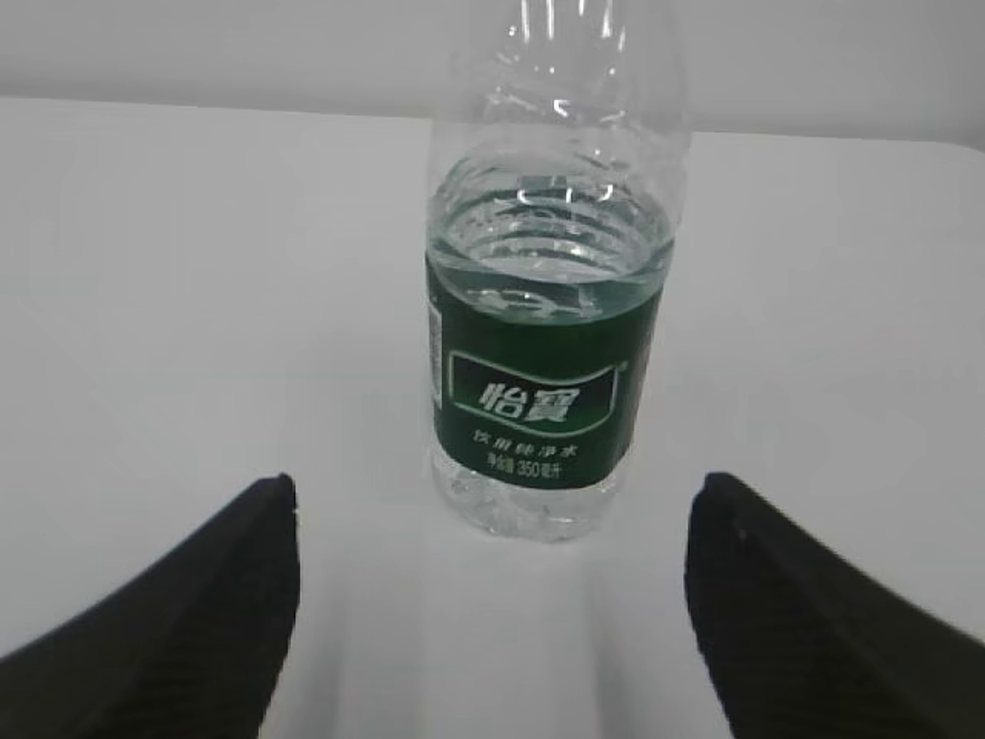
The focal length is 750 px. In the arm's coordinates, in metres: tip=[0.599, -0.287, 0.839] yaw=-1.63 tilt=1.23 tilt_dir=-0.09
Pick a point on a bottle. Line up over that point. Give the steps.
Bottle: at (553, 341)
Where the gripper would land: (458, 709)
Gap right in the image ≈ 0.017 m
Gap up in the image ≈ 0.051 m
Image right, in the arm's axes = (cos(yaw), sin(yaw)) = (cos(-1.63), sin(-1.63)) = (-0.059, -0.998)
Image up, in the arm's axes = (-sin(yaw), cos(yaw)) = (0.998, -0.059)
Move = gap right × image right + gap up × image up = 0.017 × (-0.059, -0.998) + 0.051 × (0.998, -0.059) = (0.050, -0.020) m
Target = tip + move = (0.599, -0.287) + (0.050, -0.020) = (0.649, -0.307) m
Distance to move = √(0.050² + (-0.020)²) = 0.054 m
Lined up before moving (within 0.02 m)? 0.054 ≥ 0.02, so no
